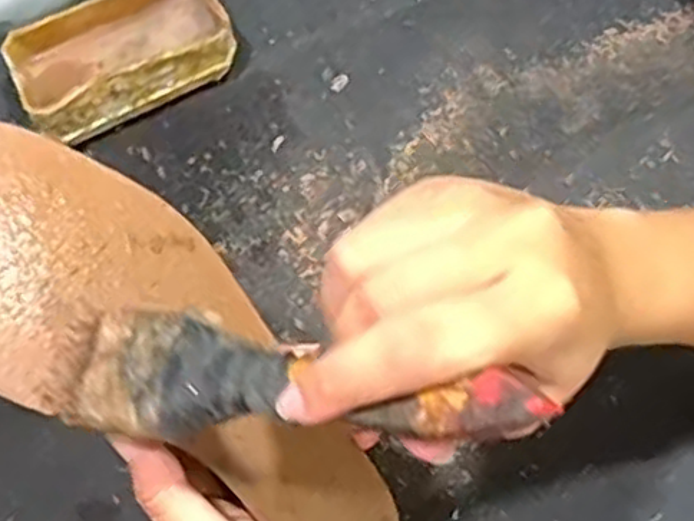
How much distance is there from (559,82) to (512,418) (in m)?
0.400

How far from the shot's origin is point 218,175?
21.07 inches

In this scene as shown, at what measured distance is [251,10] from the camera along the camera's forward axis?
21.79 inches

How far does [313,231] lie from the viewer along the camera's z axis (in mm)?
520

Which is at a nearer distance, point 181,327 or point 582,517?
point 181,327

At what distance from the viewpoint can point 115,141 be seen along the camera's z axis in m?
0.526

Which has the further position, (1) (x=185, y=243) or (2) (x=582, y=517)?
(2) (x=582, y=517)

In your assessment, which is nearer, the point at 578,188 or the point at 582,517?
the point at 582,517

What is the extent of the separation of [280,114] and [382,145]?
6.6 centimetres

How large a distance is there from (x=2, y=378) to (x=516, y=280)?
16.6 centimetres

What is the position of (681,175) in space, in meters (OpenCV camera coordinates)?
(0.188, -0.048, 0.499)

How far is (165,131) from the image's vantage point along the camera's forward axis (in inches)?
20.97

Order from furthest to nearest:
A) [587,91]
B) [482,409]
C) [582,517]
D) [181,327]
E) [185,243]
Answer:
[587,91] → [582,517] → [185,243] → [181,327] → [482,409]

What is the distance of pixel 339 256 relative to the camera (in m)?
0.239

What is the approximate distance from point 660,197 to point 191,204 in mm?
272

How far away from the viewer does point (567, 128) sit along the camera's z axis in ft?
1.749

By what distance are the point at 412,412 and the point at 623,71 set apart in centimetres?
41.1

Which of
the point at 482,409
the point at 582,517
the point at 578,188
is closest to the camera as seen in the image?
the point at 482,409

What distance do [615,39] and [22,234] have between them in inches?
16.66

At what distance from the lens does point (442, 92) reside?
560mm

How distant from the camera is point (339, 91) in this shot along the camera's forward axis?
0.545 metres

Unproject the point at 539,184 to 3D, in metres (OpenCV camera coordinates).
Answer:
(0.111, -0.044, 0.507)

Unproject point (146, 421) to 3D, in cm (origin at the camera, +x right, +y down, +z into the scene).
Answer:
(-5.8, 4.7, 25.5)
